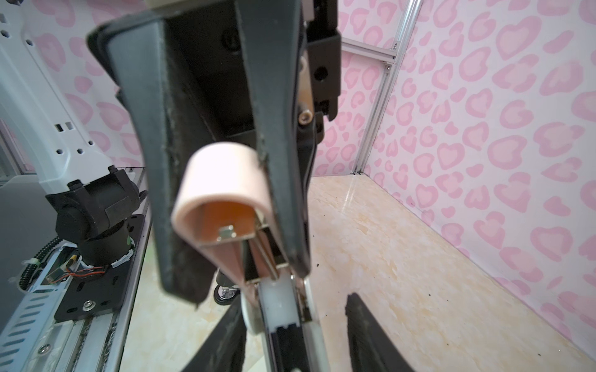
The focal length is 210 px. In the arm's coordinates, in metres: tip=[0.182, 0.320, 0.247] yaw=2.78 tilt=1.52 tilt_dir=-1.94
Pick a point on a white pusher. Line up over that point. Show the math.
White pusher: at (280, 306)
Where the gripper would land: (293, 305)
Error right in the picture ≈ -0.007 m
Error up in the picture ≈ -0.007 m
Picture right, in the arm's axes = (cos(yaw), sin(yaw)) = (cos(2.78), sin(2.78)) = (-0.935, 0.354)
Picture up, in the arm's axes = (-sin(yaw), cos(yaw)) = (-0.354, -0.935)
Move = error right × picture right + error up × picture up = -0.007 × (-0.935, 0.354) + (-0.007) × (-0.354, -0.935) = (0.009, 0.004) m
New position = tip + move = (0.182, 0.320) + (0.009, 0.004) = (0.191, 0.324) m
Distance to move = √(0.009² + 0.004²) = 0.010 m
Lined up before moving (within 0.02 m)? 0.010 < 0.02, so yes
